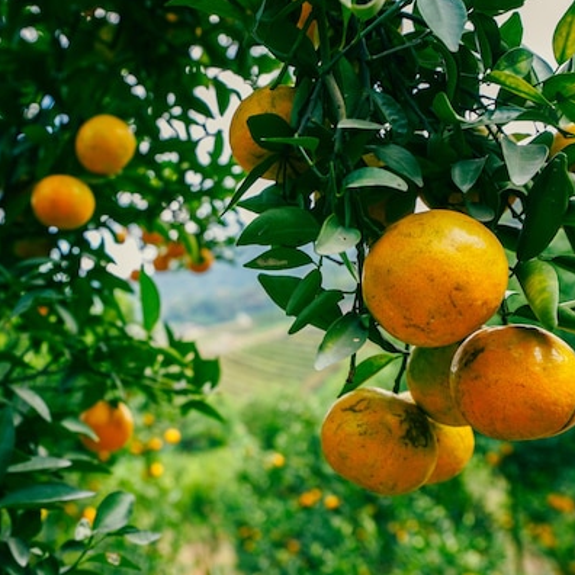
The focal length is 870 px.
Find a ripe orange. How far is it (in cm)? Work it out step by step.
Location: (434, 278)
Edges: (366, 304), (504, 250)
Apparent size = √((504 - 366)² + (304 - 250)²) = 148 px
Physical size ≈ 7.1 cm
Distance from the camera = focal length × physical size / apparent size = 870 × 7.1 / 148 = 41.7 cm
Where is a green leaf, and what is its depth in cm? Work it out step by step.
Location: (543, 209)
Edges: (524, 260), (561, 161)
Apparent size = √((561 - 524)² + (260 - 161)²) = 106 px
Physical size ≈ 5.0 cm
Distance from the camera = focal length × physical size / apparent size = 870 × 5.0 / 106 = 41.0 cm
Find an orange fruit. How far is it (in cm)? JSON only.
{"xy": [519, 382], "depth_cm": 42.9}
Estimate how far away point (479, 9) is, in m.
0.451
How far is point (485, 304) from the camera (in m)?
0.420
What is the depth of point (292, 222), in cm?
44.9
